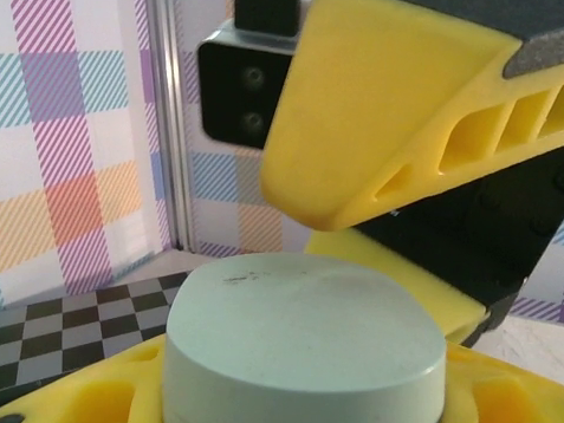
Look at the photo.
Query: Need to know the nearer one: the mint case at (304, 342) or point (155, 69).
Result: The mint case at (304, 342).
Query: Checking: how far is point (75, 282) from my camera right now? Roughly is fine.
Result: 70 centimeters.
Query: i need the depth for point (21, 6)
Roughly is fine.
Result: 57 centimeters.
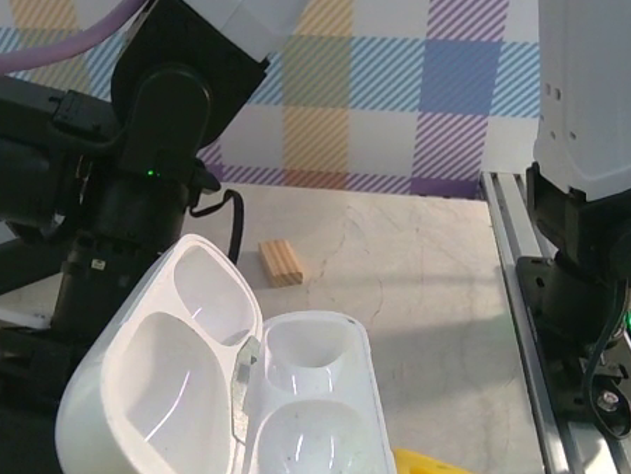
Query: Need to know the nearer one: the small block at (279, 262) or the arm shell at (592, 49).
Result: The arm shell.
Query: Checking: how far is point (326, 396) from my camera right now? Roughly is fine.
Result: 8 centimeters.
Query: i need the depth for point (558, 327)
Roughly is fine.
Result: 44 centimeters.
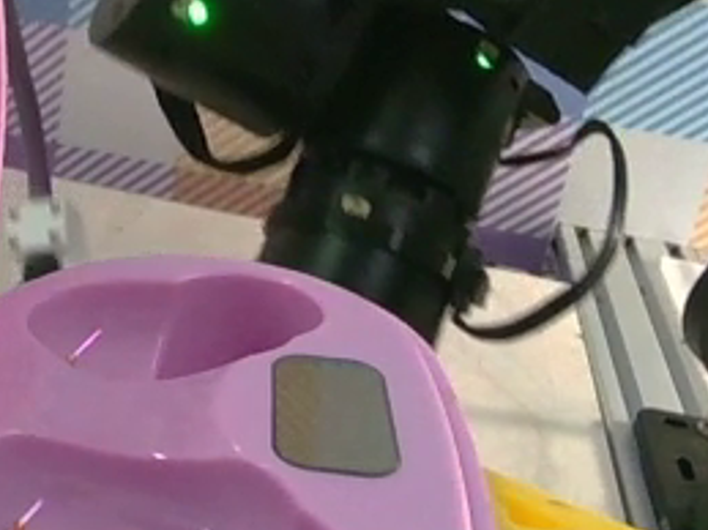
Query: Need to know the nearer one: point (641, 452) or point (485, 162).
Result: Point (485, 162).
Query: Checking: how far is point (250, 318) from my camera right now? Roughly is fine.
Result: 9 centimeters.
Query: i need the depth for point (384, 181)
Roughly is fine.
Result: 30 centimeters.
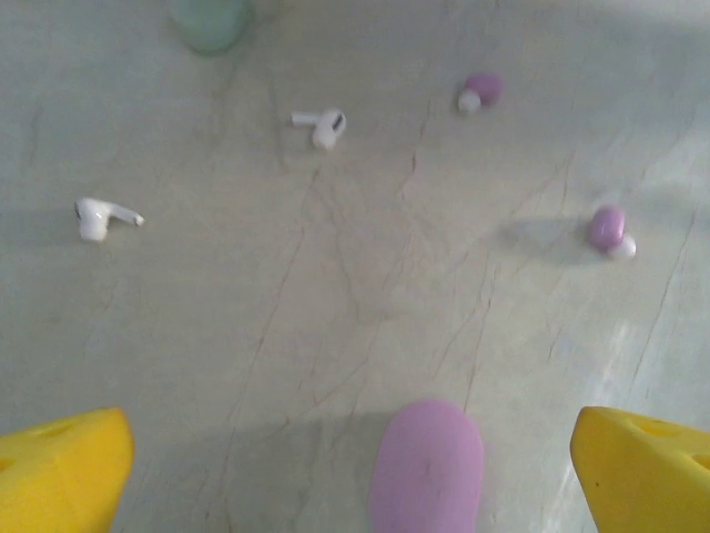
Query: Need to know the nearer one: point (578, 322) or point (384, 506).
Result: Point (384, 506).
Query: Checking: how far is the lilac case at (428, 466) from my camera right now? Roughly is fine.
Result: 18 centimeters.
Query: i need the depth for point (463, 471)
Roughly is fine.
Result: 19 centimeters.
